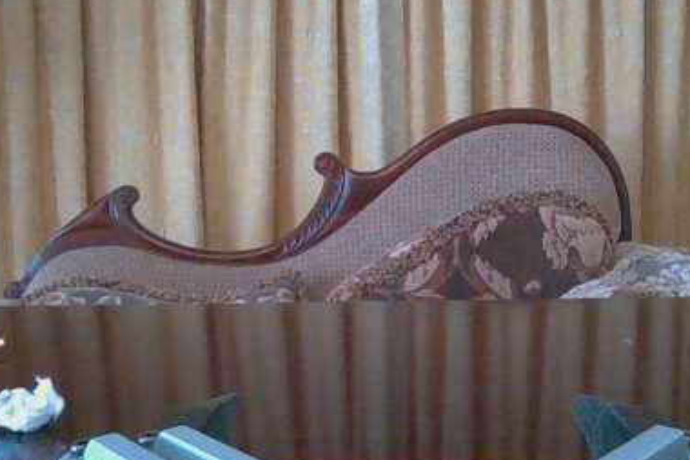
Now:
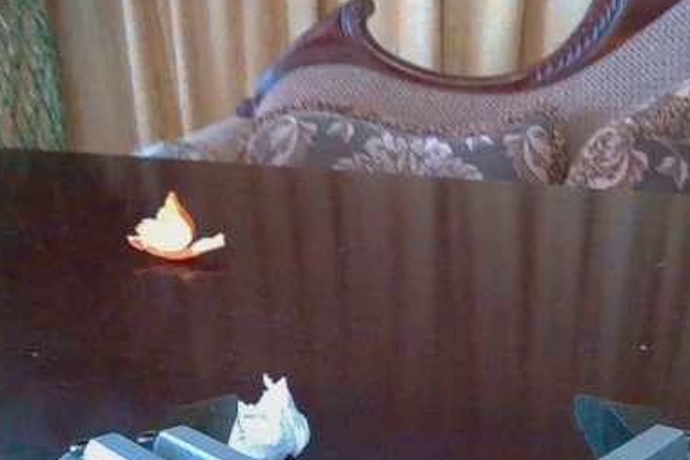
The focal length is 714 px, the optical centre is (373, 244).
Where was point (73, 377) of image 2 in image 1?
out of view
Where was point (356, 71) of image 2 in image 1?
[123, 251]
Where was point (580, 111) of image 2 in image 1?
[319, 275]
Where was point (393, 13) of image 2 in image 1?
[158, 200]
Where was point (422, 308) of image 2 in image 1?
[145, 363]
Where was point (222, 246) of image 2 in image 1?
[2, 345]
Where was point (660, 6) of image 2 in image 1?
[375, 190]
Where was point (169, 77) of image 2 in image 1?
out of view
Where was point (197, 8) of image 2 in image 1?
out of view
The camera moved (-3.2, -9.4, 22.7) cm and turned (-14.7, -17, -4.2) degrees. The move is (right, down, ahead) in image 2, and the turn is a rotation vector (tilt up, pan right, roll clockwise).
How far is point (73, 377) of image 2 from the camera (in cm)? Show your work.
Match in image 1: out of view, so can't triangulate
Depth by eye ≈ 30.7 cm
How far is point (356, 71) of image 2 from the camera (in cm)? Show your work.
Match in image 1: (123, 251)
Lens distortion: small
Without the rotation = (123, 251) rotated by (14.7, 17, 4.2) degrees = (348, 57)
Parallax in y = 57 - 71 = -14 px
Pixels from centre = 57 - 244 = -187 px
Depth = (focal length * move down - pixels from centre * move ahead) / parallax = (714 * (-9.4) - (-187) * 22.7) / (-14) = (-6711.6 - (-4244.9)) / (-14) = -2466.7 / (-14) = 176.2 cm
